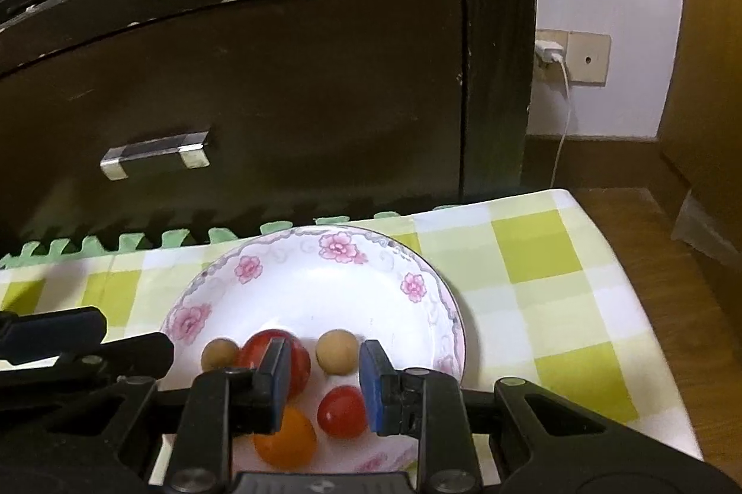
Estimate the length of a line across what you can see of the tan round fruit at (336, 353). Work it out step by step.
True size ≈ 2.6 cm
Endpoints: (335, 375), (338, 329)
Apparent size = sqrt((338 - 335)^2 + (375 - 329)^2) = 46 px
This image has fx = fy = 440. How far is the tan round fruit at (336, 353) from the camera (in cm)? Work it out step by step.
Depth = focal length * true size / apparent size = 440 * 2.6 / 46 = 24.9 cm
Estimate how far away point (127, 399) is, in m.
0.080
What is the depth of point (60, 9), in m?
0.235
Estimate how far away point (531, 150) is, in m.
0.731
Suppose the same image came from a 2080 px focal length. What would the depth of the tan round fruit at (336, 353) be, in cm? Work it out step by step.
Depth = focal length * true size / apparent size = 2080 * 2.6 / 46 = 117.6 cm
